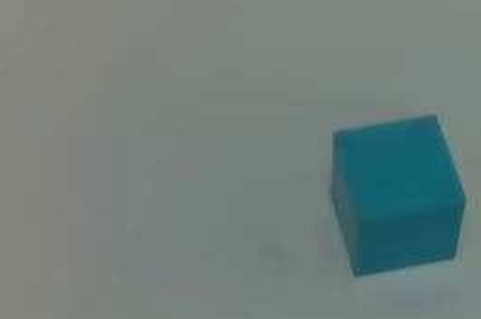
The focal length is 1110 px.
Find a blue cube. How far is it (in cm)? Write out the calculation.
Position in the image: (395, 193)
Opposite edges: (385, 123), (411, 266)
Span in pixels = √((411 − 385)² + (266 − 123)²) = 145 px
True span ≈ 5.5 cm
Distance = focal length × true span / span in pixels = 1110 × 5.5 / 145 = 42.1 cm
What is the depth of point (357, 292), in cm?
42.3
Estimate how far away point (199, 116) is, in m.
0.465
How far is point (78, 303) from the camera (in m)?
0.411
